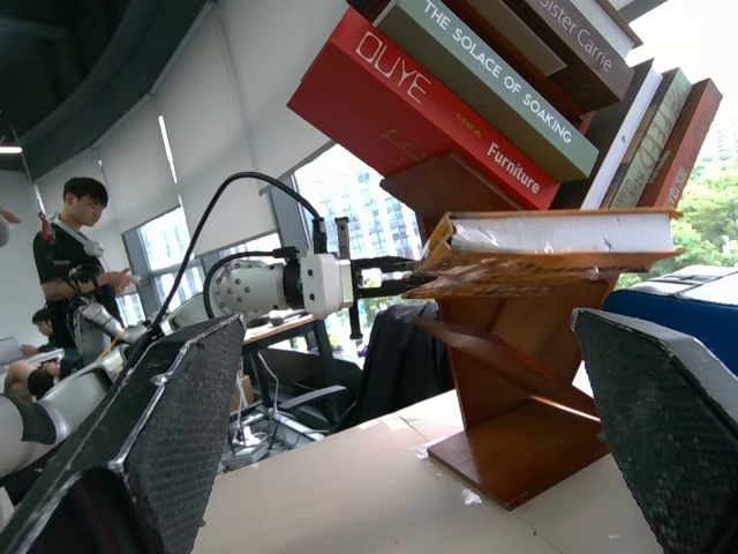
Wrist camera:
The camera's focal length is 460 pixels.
Which object, the book seen at (554, 236) or point (39, 427), has more distance to the camera?
Answer: Point (39, 427).
How far is the book seen at (554, 236) located from point (578, 317)?
Answer: 0.243 meters.
Compute the norm of the vector from point (494, 312) to point (579, 47).
Answer: 0.262 meters.
how far is it point (585, 354) to point (499, 486)
Answer: 0.381 meters.
I'd like the distance from the camera to point (579, 47).
Answer: 0.355 meters.
I'm wondering how far point (39, 427) is from point (693, 423).
Answer: 0.494 meters.
What's the depth to point (693, 423)?
Answer: 0.062 meters.
